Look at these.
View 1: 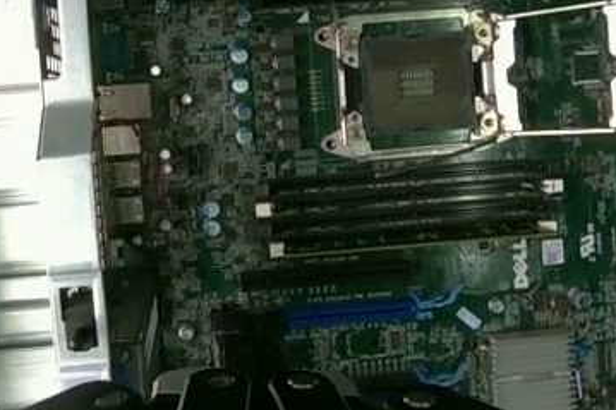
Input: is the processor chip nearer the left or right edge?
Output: right
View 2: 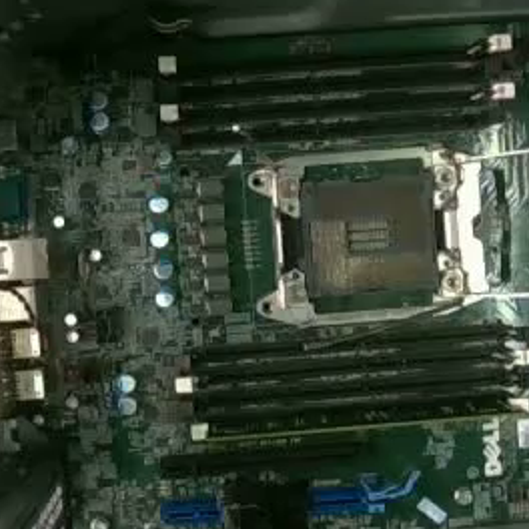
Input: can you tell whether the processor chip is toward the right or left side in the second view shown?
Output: right
